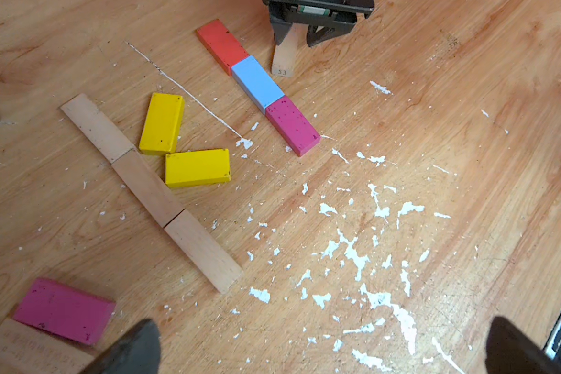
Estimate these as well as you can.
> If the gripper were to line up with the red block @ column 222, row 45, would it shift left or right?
Left
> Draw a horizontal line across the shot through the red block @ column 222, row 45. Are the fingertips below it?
Yes
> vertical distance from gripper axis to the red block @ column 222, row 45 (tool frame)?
Up: 24 millimetres
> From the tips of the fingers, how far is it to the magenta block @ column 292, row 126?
259 millimetres
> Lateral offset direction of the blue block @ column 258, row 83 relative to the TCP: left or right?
Left
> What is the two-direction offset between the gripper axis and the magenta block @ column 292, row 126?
Left: 31 millimetres, down: 43 millimetres
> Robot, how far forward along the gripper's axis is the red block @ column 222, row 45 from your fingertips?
313 millimetres
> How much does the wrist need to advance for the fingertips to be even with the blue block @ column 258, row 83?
284 millimetres
